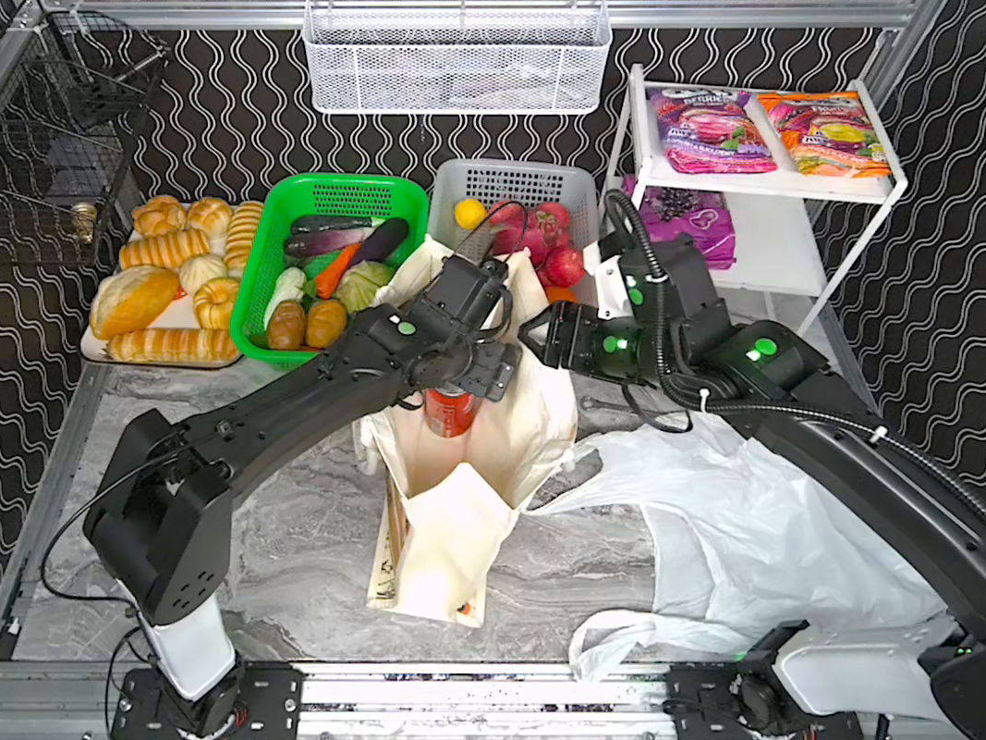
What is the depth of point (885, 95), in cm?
102.7
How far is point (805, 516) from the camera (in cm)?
85.9
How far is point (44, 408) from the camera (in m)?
0.982
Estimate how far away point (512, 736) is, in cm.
75.0
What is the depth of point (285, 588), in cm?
84.3
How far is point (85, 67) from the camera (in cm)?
101.7
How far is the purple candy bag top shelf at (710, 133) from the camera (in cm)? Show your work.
Opposite edges: (659, 133), (762, 133)
Actual size ≈ 12.0 cm
Size in the image = 762 − 659 = 103 px
Focal length ≈ 690 px
Depth = focal length × actual size / size in the image = 690 × 12.0 / 103 = 80.4 cm
